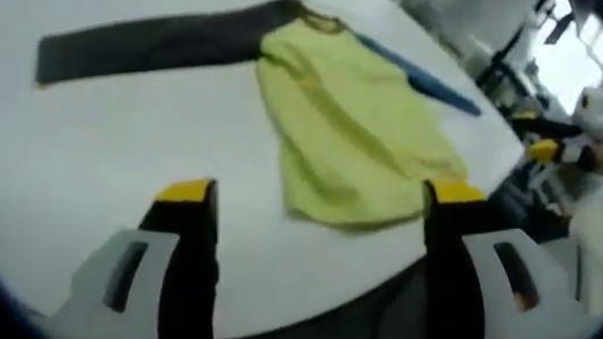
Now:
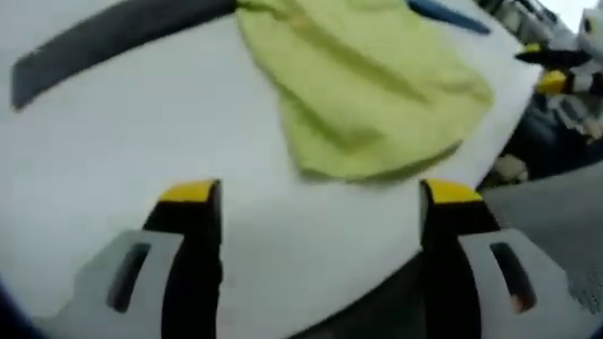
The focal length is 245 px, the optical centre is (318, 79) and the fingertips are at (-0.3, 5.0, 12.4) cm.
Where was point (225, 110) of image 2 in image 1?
[236, 148]
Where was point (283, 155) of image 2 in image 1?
[277, 196]
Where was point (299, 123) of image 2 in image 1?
[294, 172]
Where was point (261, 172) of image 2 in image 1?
[257, 205]
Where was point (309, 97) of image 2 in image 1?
[307, 151]
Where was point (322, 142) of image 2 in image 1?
[310, 190]
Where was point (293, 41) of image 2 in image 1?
[301, 99]
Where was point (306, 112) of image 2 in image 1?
[302, 163]
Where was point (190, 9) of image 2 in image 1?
[218, 47]
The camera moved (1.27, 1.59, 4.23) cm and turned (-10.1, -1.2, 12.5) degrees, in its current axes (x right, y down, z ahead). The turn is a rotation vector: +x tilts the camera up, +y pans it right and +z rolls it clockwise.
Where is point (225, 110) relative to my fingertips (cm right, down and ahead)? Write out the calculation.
Match in image 1: (236, 148)
Lens distortion: small
With the camera's turn undone = (236, 148) rotated by (10.1, 1.2, -12.5) degrees = (256, 118)
Disparity in x = 256 - 225 = 31 px
Pixels from centre = 256 - 318 = -62 px
Depth = (focal length × move right - pixels from centre × move ahead) / disparity = (245 × 1.27 - (-62) × 4.23) / 31 = (311.15 - (-262.26)) / 31 = 573.41 / 31 = 18.5 cm
Right of the camera ≈ -7.4 cm
Down from the camera ≈ 2.5 cm
From the fingertips = (right, down, depth) - fingertips = (-7.4, 2.5, 18.5) - (-0.3, 5.0, 12.4) = (-7.1, -2.5, 6.1) cm
If I closed now, would that point be between the fingertips? no
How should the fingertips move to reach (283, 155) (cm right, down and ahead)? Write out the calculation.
Match in image 1: (277, 196)
Lens distortion: small
With the camera's turn undone = (277, 196) rotated by (10.1, 1.2, -12.5) degrees = (305, 152)
Disparity in x = 305 - 283 = 22 px
Pixels from centre = 305 - 318 = -13 px
Depth = (focal length × move right - pixels from centre × move ahead) / disparity = (245 × 1.27 - (-13) × 4.23) / 22 = (311.15 - (-54.99)) / 22 = 366.14 / 22 = 16.6 cm
Right of the camera ≈ -2.5 cm
Down from the camera ≈ 5.4 cm
From the fingertips = (right, down, depth) - fingertips = (-2.5, 5.4, 16.6) - (-0.3, 5.0, 12.4) = (-2.2, 0.4, 4.2) cm
If I closed now, would that point be between the fingertips? no
